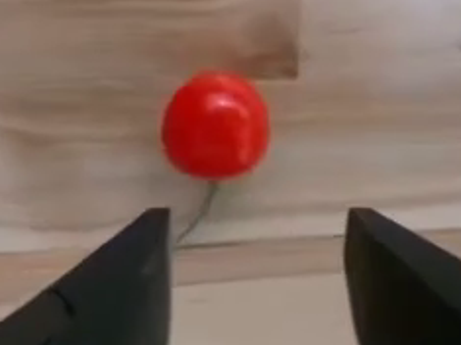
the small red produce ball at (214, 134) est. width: 1in
